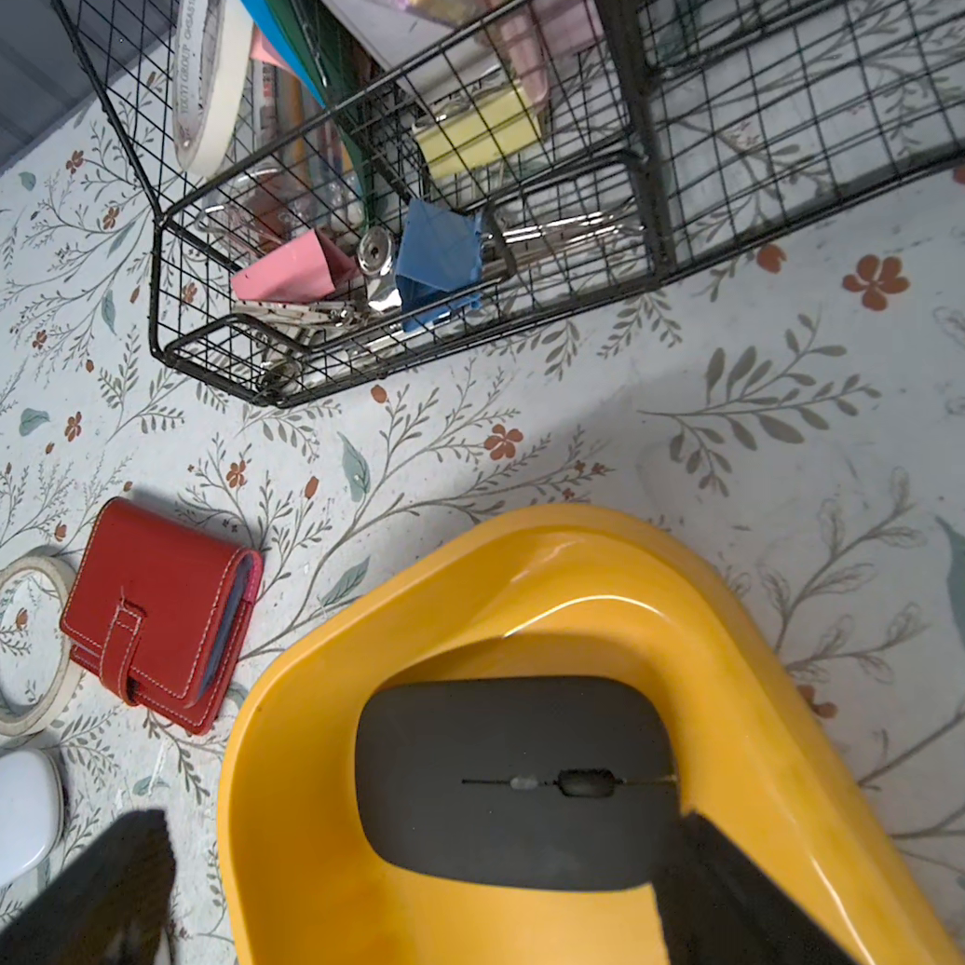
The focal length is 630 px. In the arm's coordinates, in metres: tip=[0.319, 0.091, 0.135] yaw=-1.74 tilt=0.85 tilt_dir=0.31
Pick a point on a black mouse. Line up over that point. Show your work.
Black mouse: at (509, 783)
Where the gripper would land: (588, 759)
Error right in the picture ≈ -0.024 m
Error up in the picture ≈ -0.008 m
Picture right, in the arm's axes = (cos(yaw), sin(yaw)) = (cos(-1.74), sin(-1.74)) = (-0.168, -0.986)
Picture up, in the arm's axes = (-sin(yaw), cos(yaw)) = (0.986, -0.168)
Move = error right × picture right + error up × picture up = -0.024 × (-0.168, -0.986) + (-0.008) × (0.986, -0.168) = (-0.004, 0.025) m
New position = tip + move = (0.319, 0.091) + (-0.004, 0.025) = (0.315, 0.116) m
Distance to move = √((-0.004)² + 0.025²) = 0.025 m
Already lined up (within 0.02 m)? 0.025 ≥ 0.02, so no
